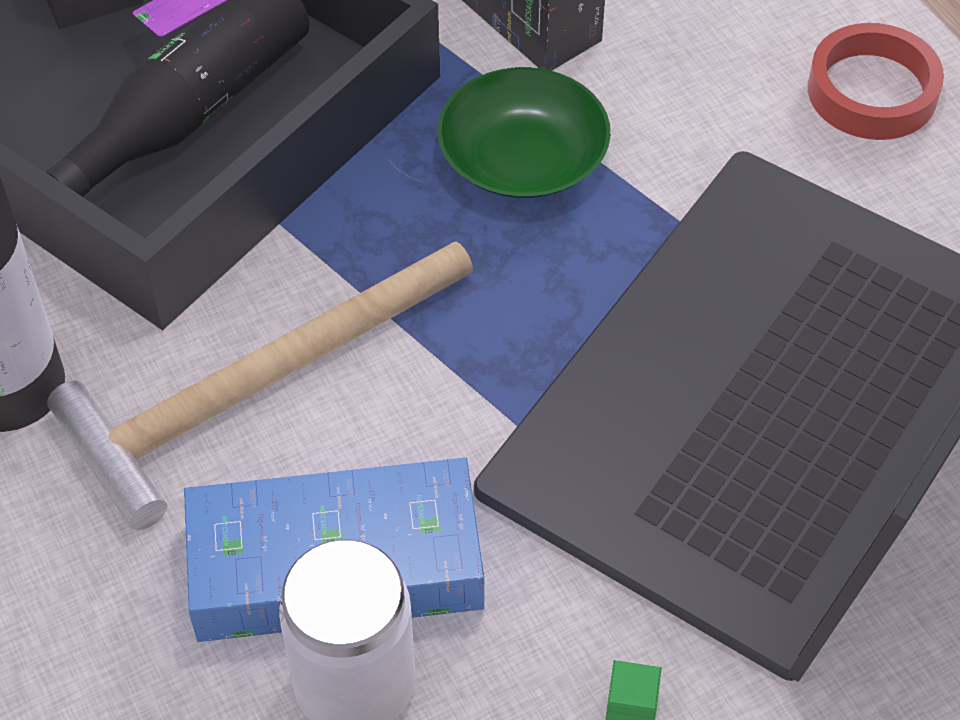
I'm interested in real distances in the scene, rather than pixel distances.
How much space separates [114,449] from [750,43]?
582 millimetres

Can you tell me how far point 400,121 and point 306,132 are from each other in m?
0.11

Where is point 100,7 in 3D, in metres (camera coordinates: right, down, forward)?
(-0.291, -0.270, 1.393)

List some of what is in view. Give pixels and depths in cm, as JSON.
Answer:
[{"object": "laptop", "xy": [750, 415], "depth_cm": 117.7}, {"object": "block", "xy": [633, 691], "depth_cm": 104.8}]

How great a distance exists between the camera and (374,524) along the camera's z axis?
1.10 meters

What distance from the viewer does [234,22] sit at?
4.311 feet

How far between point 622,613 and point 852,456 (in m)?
0.18

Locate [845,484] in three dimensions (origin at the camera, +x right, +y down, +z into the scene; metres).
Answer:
(0.231, 0.079, 1.148)

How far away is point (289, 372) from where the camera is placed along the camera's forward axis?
3.930 feet

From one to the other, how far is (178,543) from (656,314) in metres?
0.35

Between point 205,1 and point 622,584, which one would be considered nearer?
point 622,584

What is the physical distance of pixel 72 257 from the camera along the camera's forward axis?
124.8 cm

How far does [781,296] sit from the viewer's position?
123.4 cm

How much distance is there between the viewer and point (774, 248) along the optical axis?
4.126 feet

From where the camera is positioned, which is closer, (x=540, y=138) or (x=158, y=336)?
(x=158, y=336)

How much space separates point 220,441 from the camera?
1.18 meters

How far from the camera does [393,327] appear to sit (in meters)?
1.23
